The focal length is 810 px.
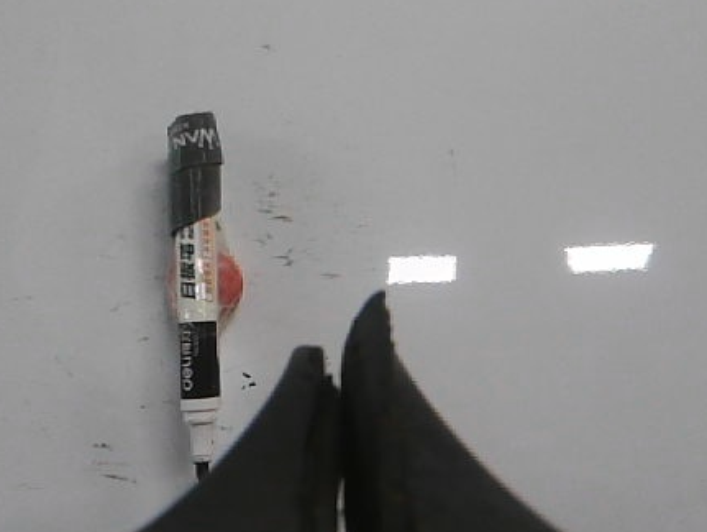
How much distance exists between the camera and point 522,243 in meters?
0.34

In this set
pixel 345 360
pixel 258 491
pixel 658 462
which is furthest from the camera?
pixel 658 462

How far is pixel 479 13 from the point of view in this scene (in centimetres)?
34.4

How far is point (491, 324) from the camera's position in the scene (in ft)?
1.09

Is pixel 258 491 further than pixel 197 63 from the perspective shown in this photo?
No

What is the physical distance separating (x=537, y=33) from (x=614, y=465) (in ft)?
0.59

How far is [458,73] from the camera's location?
13.45 inches

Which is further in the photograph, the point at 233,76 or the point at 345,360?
the point at 233,76

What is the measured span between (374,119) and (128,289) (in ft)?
0.41

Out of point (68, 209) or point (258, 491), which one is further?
point (68, 209)

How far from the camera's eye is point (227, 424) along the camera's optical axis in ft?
1.07

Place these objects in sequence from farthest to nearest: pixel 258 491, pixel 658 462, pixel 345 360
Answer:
pixel 658 462
pixel 345 360
pixel 258 491

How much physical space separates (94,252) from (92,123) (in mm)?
54

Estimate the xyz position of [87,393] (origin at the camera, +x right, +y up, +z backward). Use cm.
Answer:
(-10.7, -5.1, -32.8)

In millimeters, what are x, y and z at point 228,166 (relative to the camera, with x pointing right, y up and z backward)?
(-52, 42, -337)

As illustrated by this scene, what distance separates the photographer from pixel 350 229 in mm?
336

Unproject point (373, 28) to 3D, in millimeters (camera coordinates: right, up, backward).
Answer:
(8, 102, -342)

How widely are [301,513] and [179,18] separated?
0.31 m

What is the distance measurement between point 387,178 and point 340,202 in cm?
2.3

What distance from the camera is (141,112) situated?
13.30 inches

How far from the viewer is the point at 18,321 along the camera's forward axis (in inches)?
13.00

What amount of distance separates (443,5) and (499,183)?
0.08 meters

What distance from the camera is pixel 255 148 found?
0.34 meters
